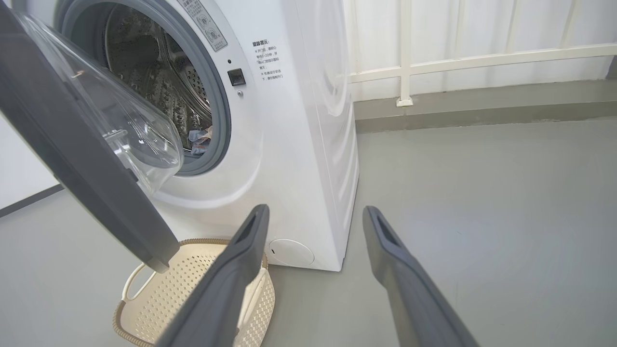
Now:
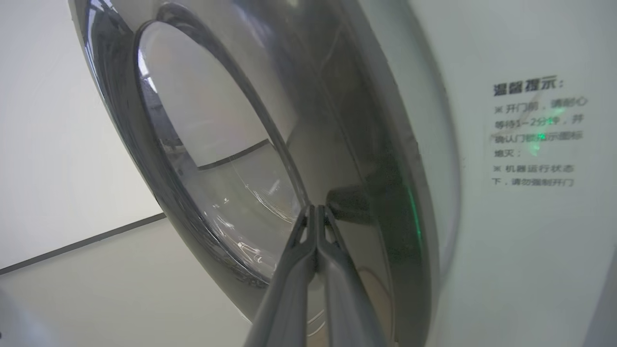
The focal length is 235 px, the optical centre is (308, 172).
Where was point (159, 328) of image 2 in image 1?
[84, 277]
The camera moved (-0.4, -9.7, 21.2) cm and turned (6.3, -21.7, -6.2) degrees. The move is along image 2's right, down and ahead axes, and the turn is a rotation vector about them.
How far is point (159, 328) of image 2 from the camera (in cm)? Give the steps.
In image 1: (84, 277)
Lens distortion: too large to triangulate
Depth by eye ~ 64.3 cm
